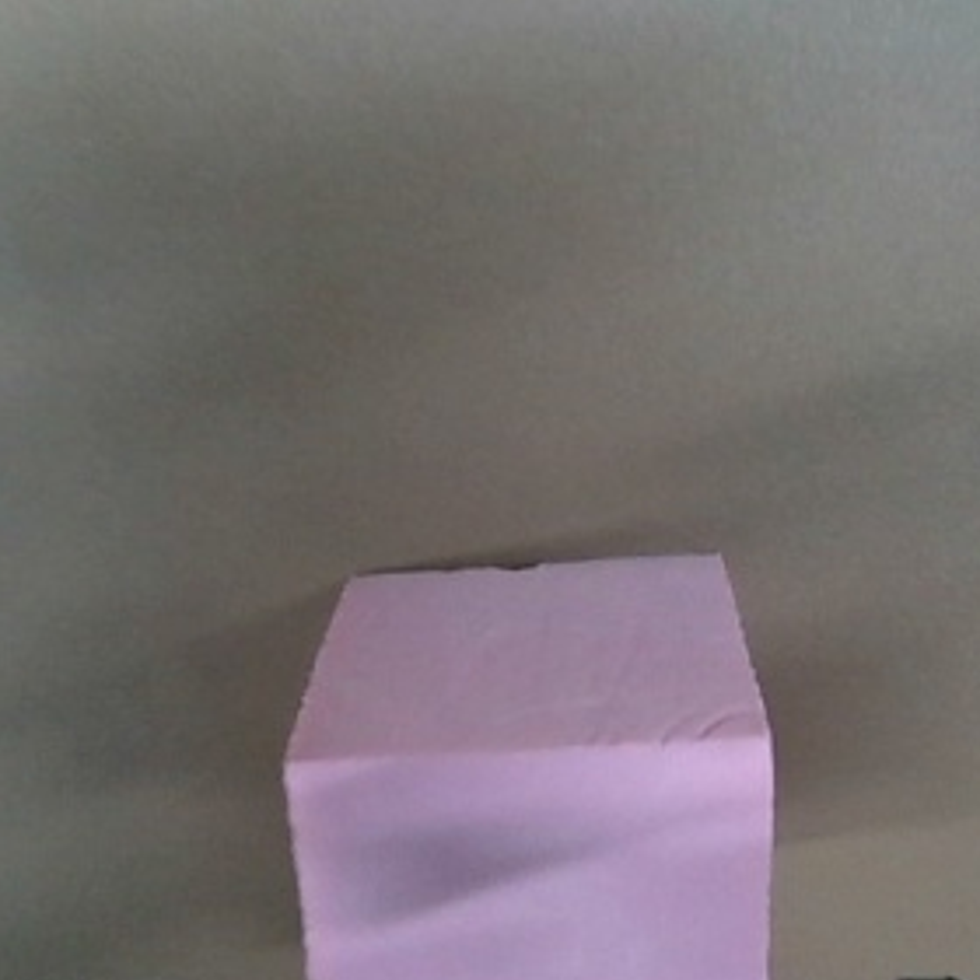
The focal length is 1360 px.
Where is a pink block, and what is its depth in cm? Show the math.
Pixel: (530, 778)
Opposite edges: (298, 854), (770, 825)
Apparent size = √((770 - 298)² + (854 - 825)²) = 473 px
Physical size ≈ 5.9 cm
Depth = focal length × physical size / apparent size = 1360 × 5.9 / 473 = 17.0 cm
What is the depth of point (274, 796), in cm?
23.7
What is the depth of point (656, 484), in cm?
21.6
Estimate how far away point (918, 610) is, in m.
0.23
